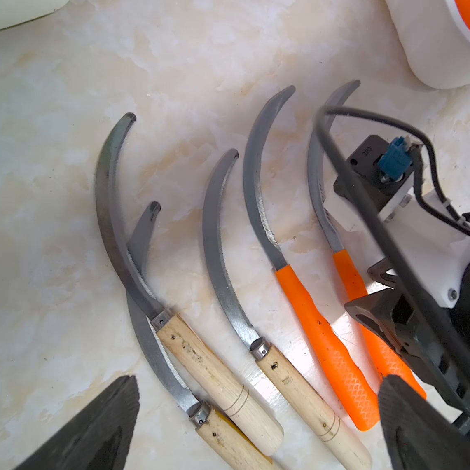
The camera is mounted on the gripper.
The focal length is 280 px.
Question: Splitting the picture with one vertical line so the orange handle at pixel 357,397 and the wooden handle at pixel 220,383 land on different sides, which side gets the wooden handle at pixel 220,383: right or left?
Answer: left

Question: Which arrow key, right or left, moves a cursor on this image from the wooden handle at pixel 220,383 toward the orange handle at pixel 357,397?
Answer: right

